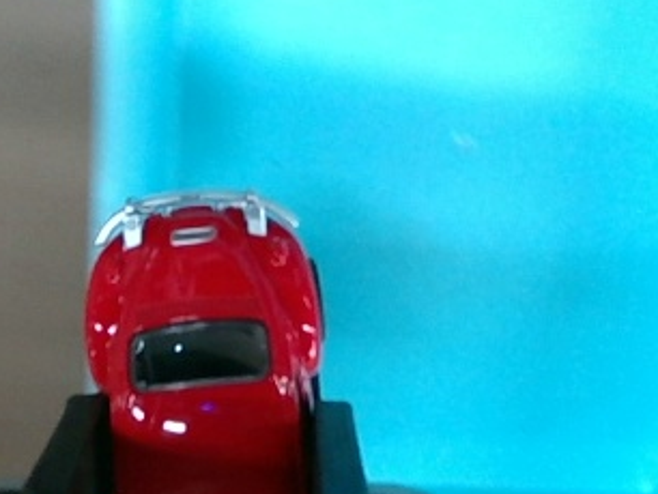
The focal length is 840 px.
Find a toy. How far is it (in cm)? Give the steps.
Pixel: (205, 299)
Edges: (112, 426), (306, 426)
Size in pixels = 306 - 112 = 194 px
Physical size ≈ 3.3 cm
Depth = focal length × physical size / size in pixels = 840 × 3.3 / 194 = 14.3 cm
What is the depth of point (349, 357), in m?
0.34
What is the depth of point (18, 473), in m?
0.35
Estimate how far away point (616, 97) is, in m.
0.32
